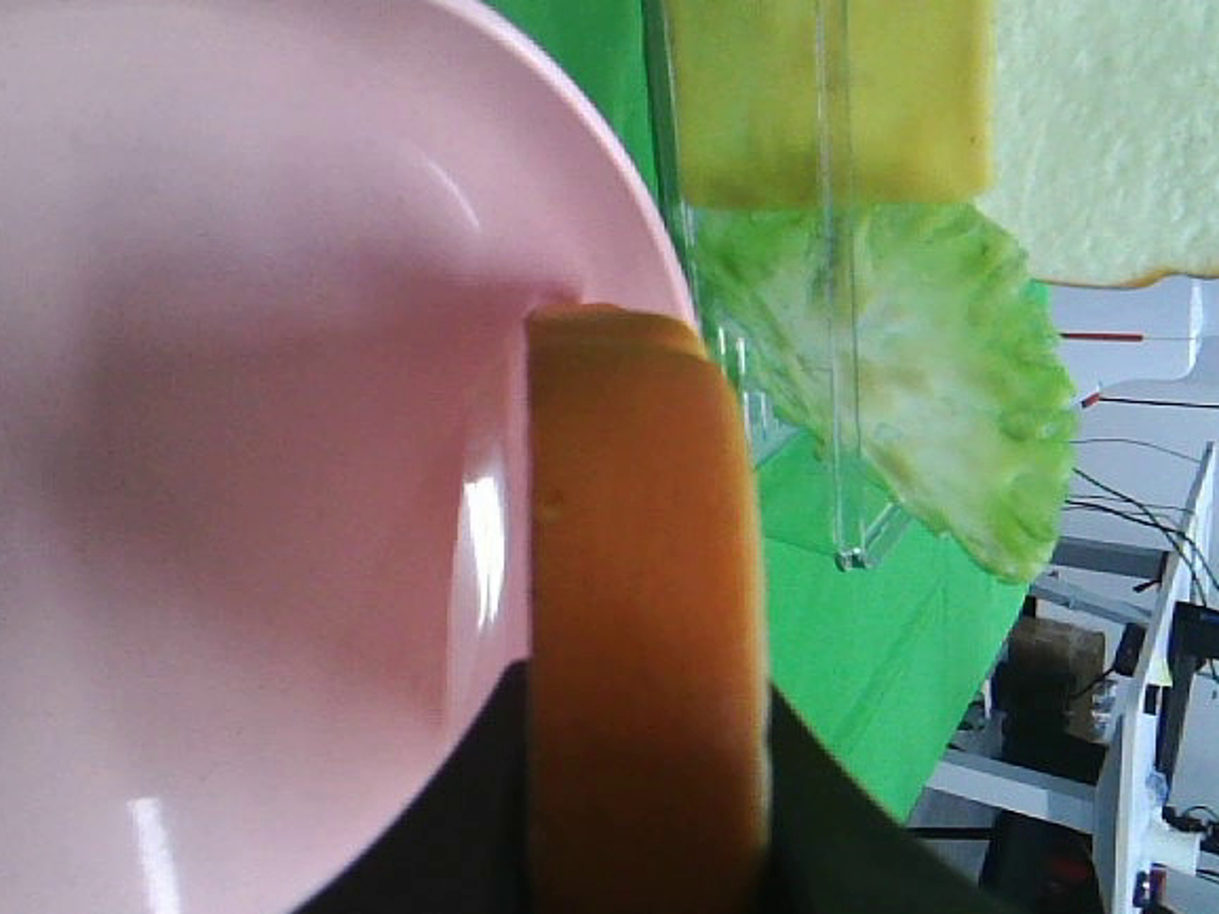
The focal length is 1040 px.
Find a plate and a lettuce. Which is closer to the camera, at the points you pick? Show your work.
Plate: pixel (262, 233), depth ≈ 15.0 cm
Lettuce: pixel (964, 416), depth ≈ 22.4 cm
Comparison: 15.0 < 22.4
Closer to the camera: plate
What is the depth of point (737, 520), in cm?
8.3
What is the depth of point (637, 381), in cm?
8.8
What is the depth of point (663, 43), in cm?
24.6
